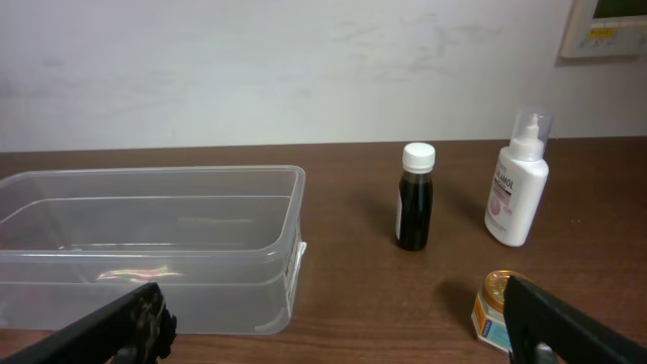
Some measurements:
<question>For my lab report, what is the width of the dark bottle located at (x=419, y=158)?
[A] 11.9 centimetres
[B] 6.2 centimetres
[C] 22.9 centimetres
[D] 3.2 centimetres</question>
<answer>D</answer>
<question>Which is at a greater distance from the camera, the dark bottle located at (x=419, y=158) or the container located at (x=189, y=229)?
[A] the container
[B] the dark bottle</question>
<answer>A</answer>
